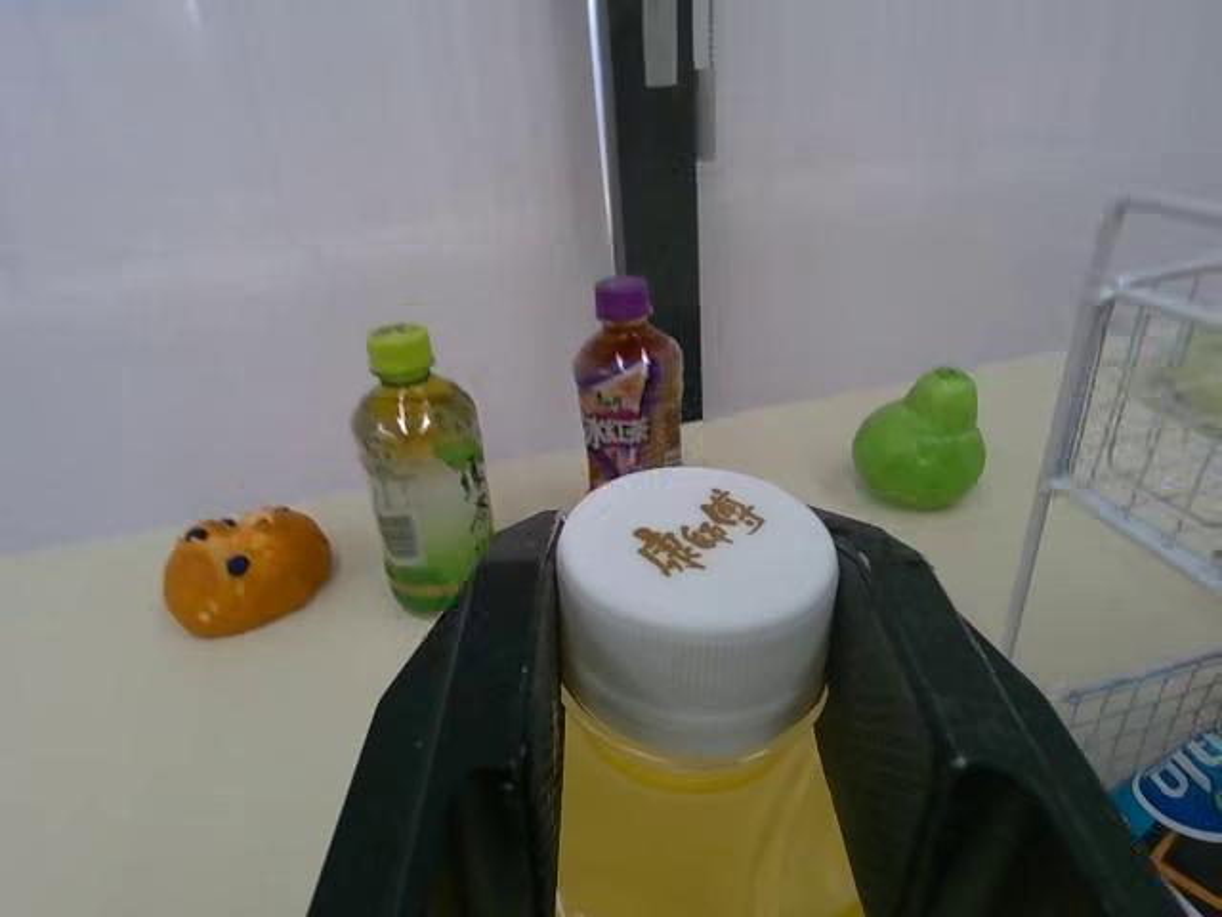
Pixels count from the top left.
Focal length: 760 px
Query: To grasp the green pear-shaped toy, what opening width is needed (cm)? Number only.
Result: 8.0
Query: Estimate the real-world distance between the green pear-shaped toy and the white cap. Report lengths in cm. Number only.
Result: 40.1
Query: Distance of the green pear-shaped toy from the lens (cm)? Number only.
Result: 43.9
